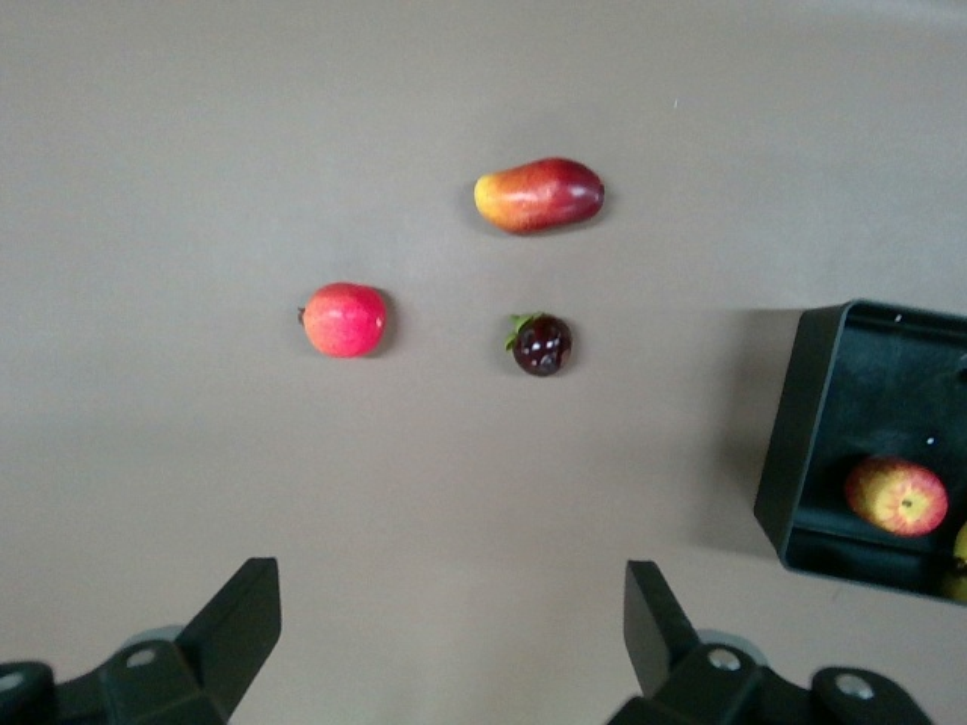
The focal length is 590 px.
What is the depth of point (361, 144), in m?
0.601
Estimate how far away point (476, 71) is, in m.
0.580
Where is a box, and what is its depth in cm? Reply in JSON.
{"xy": [874, 385], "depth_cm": 58.0}
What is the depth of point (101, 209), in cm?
63.8
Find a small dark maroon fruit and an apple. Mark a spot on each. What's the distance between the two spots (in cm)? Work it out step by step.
Small dark maroon fruit: pixel (538, 343), depth ≈ 55.8 cm
Apple: pixel (895, 494), depth ≈ 52.6 cm
Gap across the image ≈ 35.0 cm
Depth gap = 55.8 − 52.6 = 3.2 cm
Straight-line distance = √(gap across the image² + depth gap²) = √(35.0² + 3.2²) = 35.1 cm
